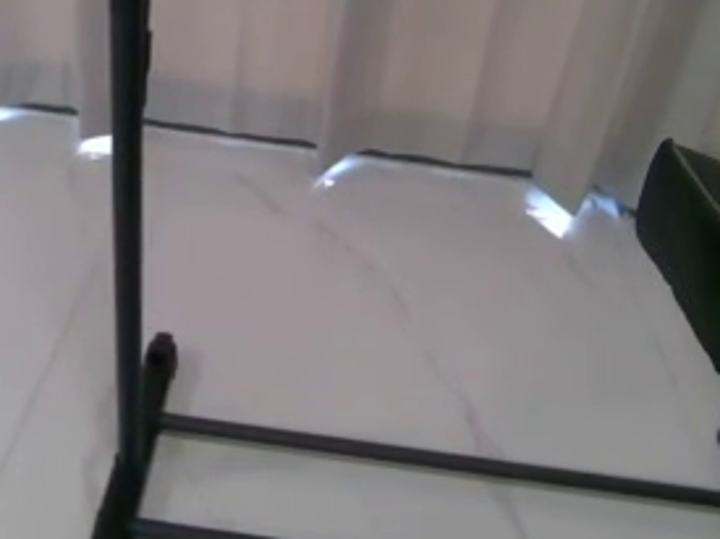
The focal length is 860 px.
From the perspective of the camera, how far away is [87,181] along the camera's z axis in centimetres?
133.2

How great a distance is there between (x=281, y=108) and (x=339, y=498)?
755 mm

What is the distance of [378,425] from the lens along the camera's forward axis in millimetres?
1043

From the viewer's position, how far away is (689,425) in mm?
1137

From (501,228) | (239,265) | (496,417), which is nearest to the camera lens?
(496,417)

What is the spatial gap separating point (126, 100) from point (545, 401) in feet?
2.461

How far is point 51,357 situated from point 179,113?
60.3 cm

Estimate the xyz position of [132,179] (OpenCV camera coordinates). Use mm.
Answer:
(-161, -63, 582)

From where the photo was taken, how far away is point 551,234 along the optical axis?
1429mm

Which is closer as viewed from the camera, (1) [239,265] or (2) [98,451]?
(2) [98,451]

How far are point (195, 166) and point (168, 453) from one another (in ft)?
1.998

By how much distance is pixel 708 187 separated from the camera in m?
0.212

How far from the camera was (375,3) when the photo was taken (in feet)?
4.336

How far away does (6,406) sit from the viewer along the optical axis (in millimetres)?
950

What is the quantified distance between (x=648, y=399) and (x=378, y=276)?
0.388 metres

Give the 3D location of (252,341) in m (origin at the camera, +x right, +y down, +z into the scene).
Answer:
(-0.143, 0.094, 1.116)

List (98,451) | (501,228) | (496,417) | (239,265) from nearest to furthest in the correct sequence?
(98,451), (496,417), (239,265), (501,228)

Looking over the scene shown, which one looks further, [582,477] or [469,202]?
[469,202]

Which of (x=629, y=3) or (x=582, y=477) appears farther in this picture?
(x=629, y=3)

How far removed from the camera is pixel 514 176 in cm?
154.3

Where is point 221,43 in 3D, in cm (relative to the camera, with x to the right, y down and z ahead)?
(-23.6, -38.4, 139.7)

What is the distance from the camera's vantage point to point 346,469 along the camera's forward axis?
976mm

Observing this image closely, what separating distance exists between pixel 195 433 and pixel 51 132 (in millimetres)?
712
